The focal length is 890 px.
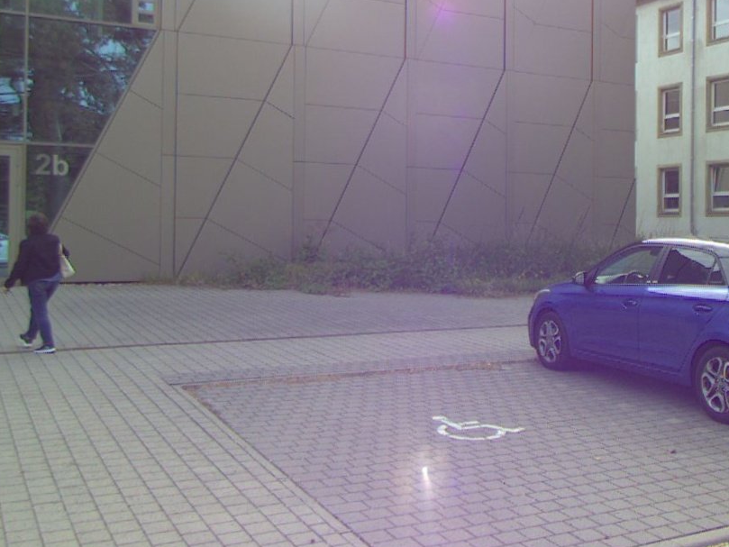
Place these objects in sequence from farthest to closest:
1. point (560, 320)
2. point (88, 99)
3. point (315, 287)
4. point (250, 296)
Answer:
point (88, 99)
point (315, 287)
point (250, 296)
point (560, 320)

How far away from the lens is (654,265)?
26.7 feet

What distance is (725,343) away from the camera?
7138 mm

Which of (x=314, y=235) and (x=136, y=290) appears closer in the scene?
(x=136, y=290)

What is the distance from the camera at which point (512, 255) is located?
740 inches

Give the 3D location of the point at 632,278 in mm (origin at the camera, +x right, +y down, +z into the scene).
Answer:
(2560, 53, 8270)

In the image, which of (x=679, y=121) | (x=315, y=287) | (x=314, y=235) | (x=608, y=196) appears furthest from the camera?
(x=679, y=121)

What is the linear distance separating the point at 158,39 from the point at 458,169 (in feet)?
24.2

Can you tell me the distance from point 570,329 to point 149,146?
11.4 meters

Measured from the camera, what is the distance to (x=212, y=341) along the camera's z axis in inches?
412

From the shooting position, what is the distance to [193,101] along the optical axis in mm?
18376

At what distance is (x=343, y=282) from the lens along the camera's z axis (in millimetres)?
17179

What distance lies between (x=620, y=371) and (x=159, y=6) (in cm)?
1273

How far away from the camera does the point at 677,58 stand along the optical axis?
37298 mm

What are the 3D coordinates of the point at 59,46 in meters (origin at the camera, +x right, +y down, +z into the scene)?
(-12.10, -8.81, 36.51)

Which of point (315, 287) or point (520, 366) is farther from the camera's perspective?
point (315, 287)

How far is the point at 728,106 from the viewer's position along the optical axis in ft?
114

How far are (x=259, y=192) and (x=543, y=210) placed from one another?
24.4 feet

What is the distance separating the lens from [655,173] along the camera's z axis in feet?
127

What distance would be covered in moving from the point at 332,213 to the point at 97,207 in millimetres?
4870

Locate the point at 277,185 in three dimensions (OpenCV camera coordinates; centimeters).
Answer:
(-183, -184, 1922)

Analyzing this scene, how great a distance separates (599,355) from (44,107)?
1384 inches

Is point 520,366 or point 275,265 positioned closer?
point 520,366
